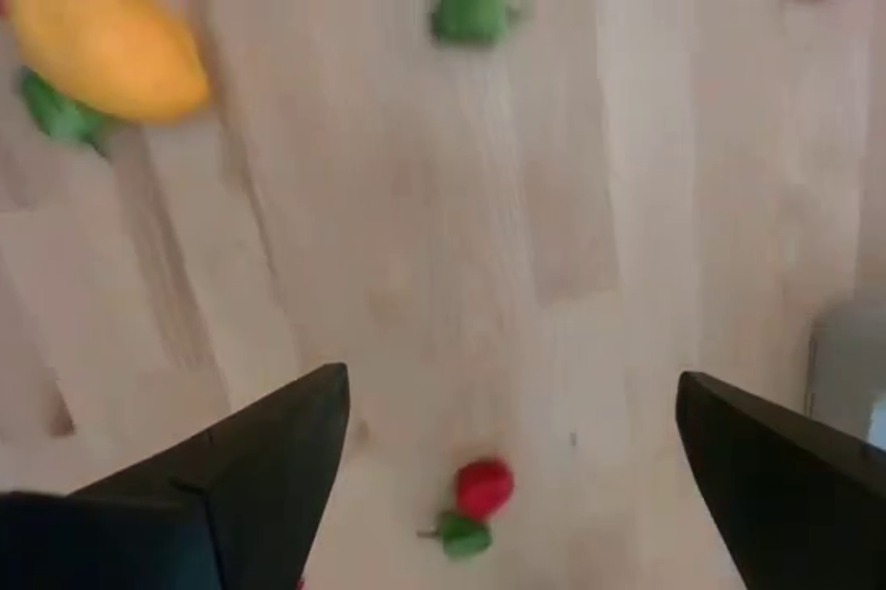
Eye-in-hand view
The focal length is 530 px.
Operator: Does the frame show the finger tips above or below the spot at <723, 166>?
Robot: below
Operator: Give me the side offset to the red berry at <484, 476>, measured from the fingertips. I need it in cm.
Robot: 0.2 centimetres to the left
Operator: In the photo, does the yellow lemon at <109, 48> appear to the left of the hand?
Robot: yes
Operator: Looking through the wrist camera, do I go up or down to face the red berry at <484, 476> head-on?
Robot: down
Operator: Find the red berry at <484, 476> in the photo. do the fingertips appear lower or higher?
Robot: higher
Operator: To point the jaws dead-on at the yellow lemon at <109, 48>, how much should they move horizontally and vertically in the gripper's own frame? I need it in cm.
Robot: 15.4 centimetres to the left, 7.5 centimetres up
